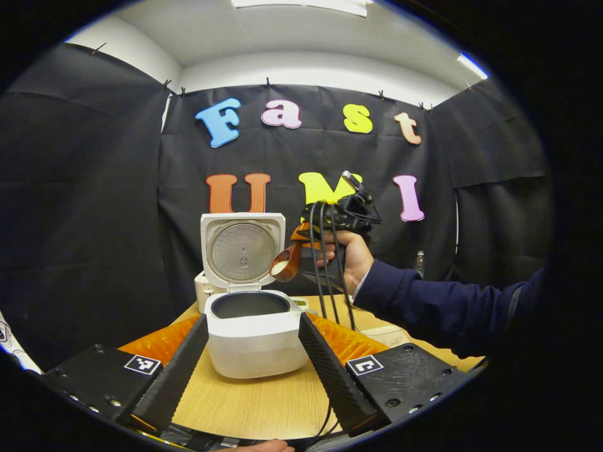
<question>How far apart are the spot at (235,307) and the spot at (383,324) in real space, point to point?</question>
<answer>~0.504 m</answer>
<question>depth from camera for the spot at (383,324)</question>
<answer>Estimated at 0.583 m.</answer>
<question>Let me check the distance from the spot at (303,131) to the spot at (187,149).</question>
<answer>0.650 m</answer>
